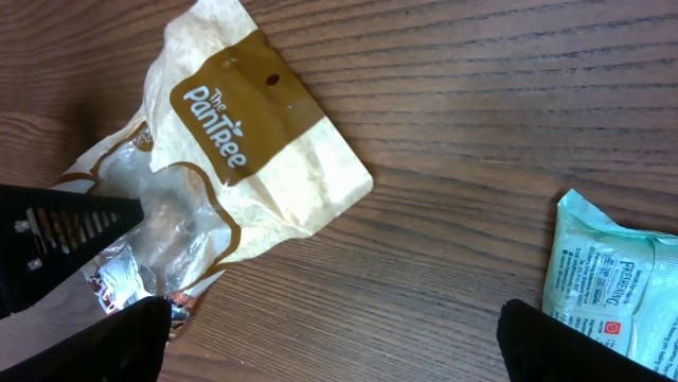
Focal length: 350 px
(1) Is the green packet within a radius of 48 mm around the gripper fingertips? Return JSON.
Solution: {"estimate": false}
